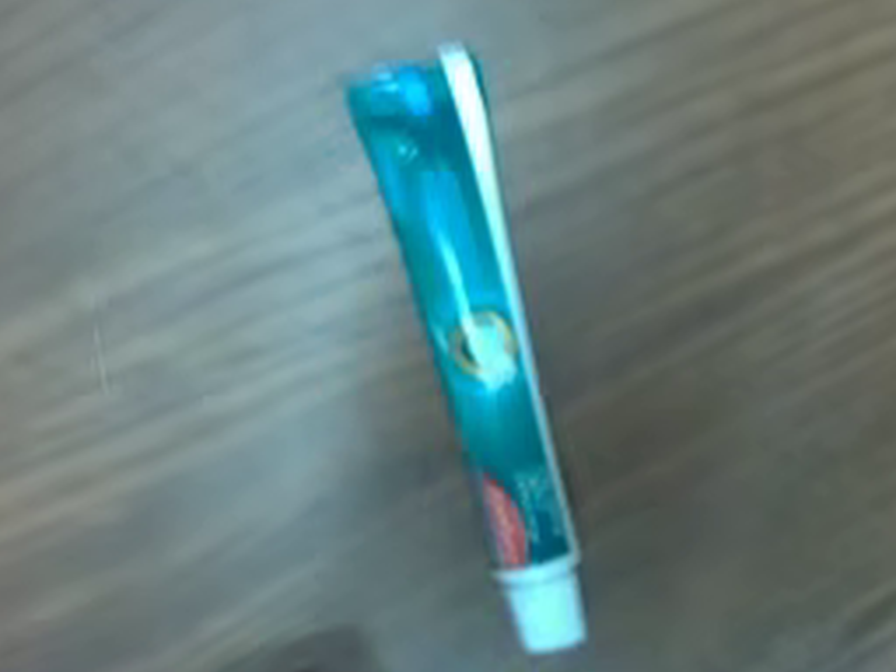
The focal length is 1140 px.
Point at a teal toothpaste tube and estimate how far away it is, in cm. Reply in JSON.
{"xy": [418, 103], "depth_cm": 27.9}
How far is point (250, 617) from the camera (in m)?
0.29
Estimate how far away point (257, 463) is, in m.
0.29
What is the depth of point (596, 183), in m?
0.29
